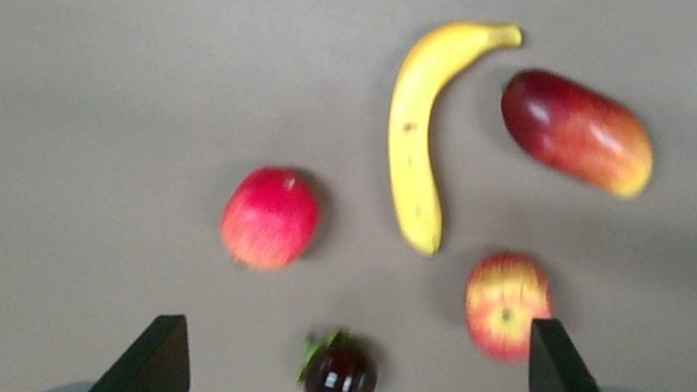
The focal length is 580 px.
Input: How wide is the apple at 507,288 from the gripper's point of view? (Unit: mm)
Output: 61 millimetres.
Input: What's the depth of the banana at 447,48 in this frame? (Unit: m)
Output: 0.436 metres.
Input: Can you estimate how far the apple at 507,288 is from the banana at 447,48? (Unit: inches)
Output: 7.1 inches.
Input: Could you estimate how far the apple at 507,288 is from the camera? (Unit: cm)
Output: 41.7 centimetres.
